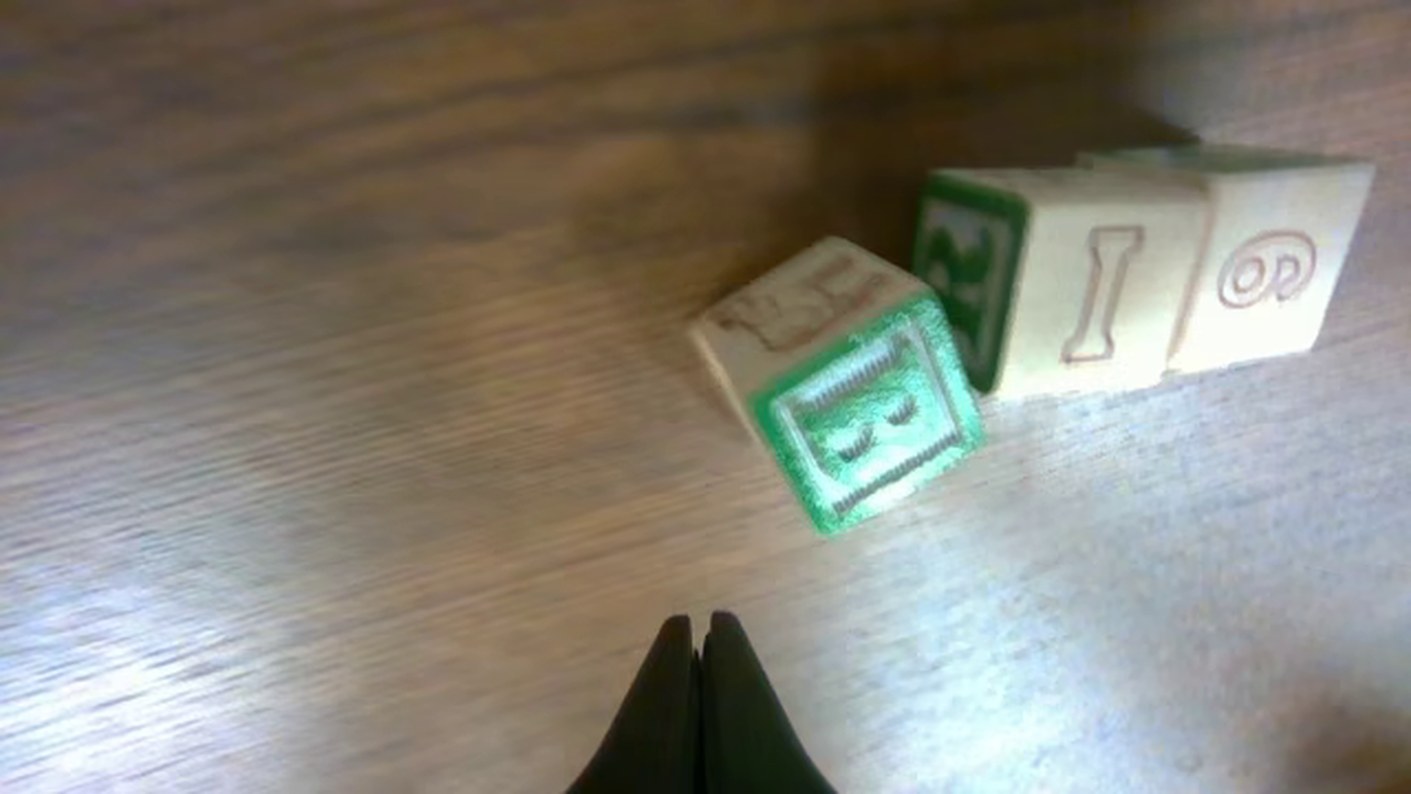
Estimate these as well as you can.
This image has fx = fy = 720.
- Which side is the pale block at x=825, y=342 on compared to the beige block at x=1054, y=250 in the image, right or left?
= left
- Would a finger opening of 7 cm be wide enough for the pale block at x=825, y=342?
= yes
